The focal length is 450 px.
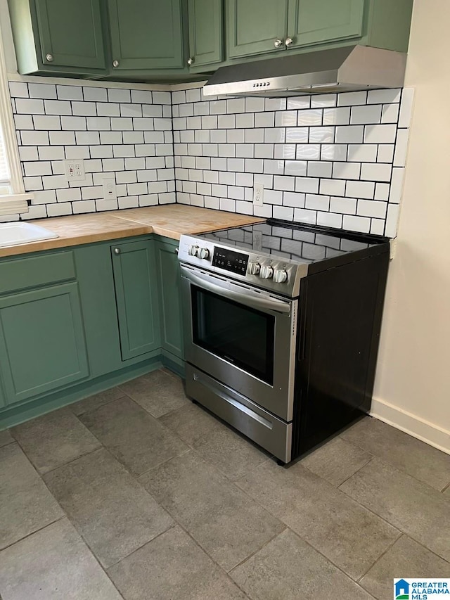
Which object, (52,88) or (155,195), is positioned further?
(155,195)

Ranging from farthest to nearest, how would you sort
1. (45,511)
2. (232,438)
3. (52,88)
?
(52,88), (232,438), (45,511)

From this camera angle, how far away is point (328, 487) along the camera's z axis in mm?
1886

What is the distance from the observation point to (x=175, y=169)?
10.7 feet

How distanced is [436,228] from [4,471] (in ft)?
7.10

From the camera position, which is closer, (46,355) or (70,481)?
(70,481)

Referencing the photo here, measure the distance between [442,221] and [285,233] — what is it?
0.74m

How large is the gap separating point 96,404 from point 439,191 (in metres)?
2.01

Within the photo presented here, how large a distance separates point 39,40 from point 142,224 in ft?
3.36

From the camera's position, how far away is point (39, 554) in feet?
5.26

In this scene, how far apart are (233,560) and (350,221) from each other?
61.7 inches

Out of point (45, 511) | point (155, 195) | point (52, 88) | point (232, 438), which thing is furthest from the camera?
point (155, 195)

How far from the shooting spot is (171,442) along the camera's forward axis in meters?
2.18

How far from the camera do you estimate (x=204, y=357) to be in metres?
2.29

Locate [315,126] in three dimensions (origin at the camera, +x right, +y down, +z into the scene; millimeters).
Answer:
(453, -867, 2266)

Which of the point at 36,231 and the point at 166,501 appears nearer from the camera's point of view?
the point at 166,501

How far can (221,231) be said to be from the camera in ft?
7.67

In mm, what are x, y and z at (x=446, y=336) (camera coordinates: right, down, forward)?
(987, 163, 2010)

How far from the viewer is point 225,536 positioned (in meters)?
1.66

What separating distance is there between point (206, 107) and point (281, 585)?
2.58 meters

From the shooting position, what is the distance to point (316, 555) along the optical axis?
1.58 meters

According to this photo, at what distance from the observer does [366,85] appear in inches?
68.1

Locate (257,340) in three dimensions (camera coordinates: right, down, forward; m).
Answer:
(0.14, 0.18, 1.96)
